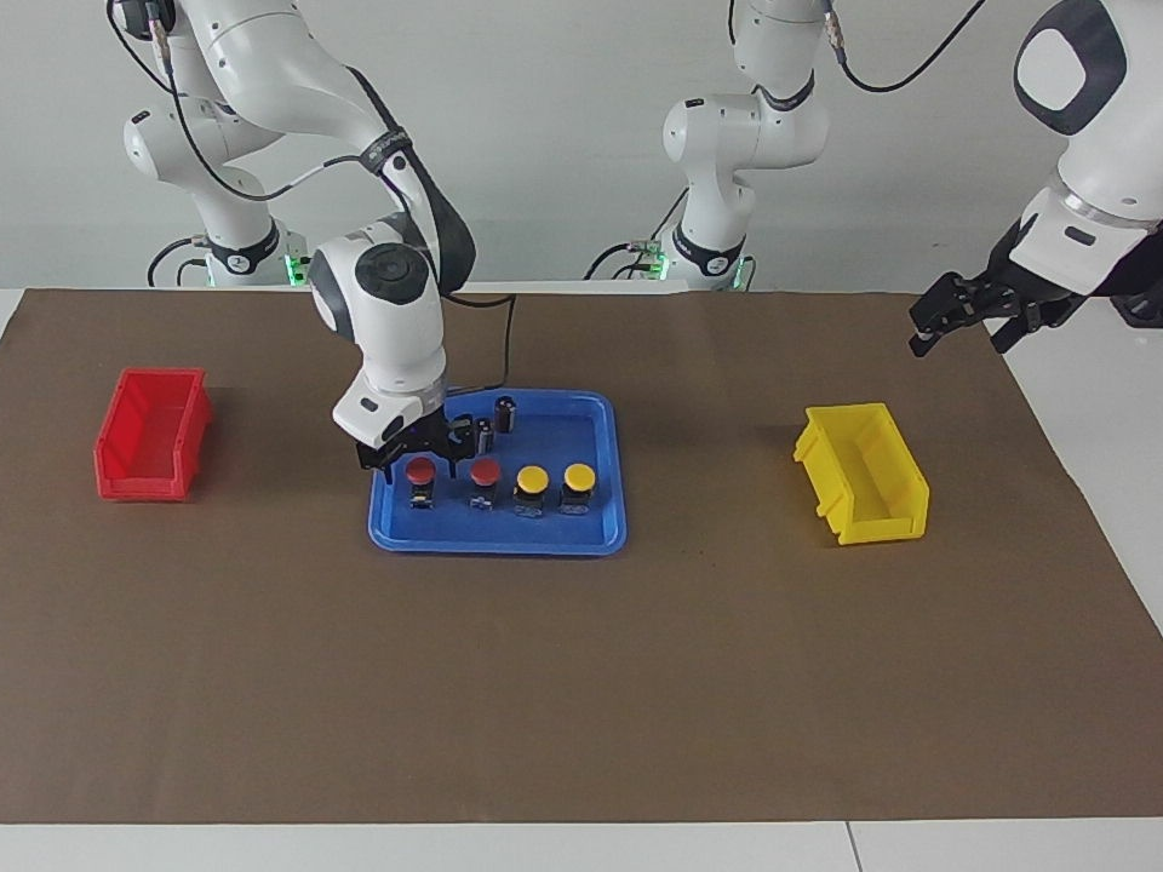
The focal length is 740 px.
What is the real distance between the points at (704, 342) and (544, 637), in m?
0.558
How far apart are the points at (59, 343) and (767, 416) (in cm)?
109.1
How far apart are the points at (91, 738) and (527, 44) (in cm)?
145.2
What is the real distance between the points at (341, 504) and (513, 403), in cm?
27.7
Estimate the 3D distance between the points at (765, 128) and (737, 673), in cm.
78.3
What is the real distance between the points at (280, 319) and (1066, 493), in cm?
118.7
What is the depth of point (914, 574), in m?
0.959
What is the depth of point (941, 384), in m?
1.151
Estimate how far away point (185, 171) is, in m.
1.094
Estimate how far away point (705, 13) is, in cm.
148.8
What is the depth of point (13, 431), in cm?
106.1
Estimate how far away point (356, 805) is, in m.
0.790
